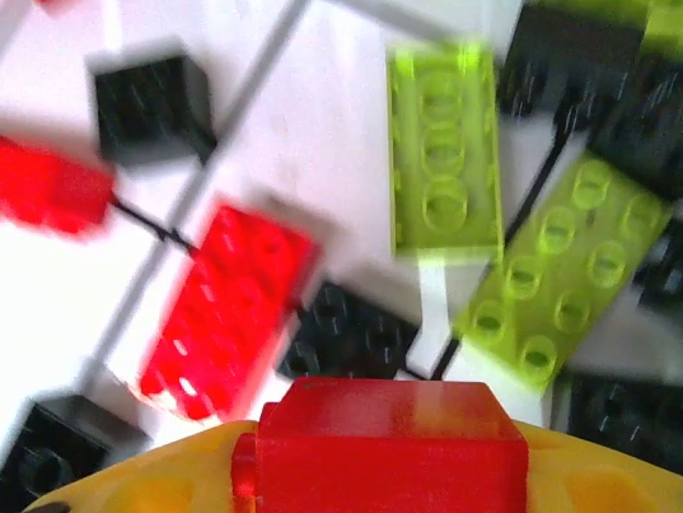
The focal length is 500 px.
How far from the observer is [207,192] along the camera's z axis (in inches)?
6.75

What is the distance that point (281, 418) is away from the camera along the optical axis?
0.243 feet

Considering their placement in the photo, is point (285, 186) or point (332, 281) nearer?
point (332, 281)

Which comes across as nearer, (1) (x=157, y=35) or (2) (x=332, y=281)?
(2) (x=332, y=281)

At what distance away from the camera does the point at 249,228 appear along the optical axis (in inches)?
5.74

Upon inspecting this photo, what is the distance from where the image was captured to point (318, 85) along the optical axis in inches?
6.67

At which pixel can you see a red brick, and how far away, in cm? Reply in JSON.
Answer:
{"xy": [382, 500], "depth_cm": 6.6}

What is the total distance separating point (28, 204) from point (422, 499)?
141 millimetres

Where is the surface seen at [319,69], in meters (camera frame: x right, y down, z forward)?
(-0.007, -0.063, 0.170)

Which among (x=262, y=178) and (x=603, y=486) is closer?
(x=603, y=486)

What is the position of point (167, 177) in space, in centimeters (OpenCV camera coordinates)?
(-5.9, -2.7, 17.4)

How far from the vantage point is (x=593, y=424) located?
0.124 m

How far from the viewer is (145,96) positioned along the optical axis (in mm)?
158

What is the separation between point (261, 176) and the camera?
16.9 cm

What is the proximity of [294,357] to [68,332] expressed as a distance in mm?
88

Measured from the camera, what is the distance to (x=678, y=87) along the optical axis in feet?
0.420

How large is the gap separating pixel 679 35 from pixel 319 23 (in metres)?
0.108

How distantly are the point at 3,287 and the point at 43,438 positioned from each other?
0.207 ft
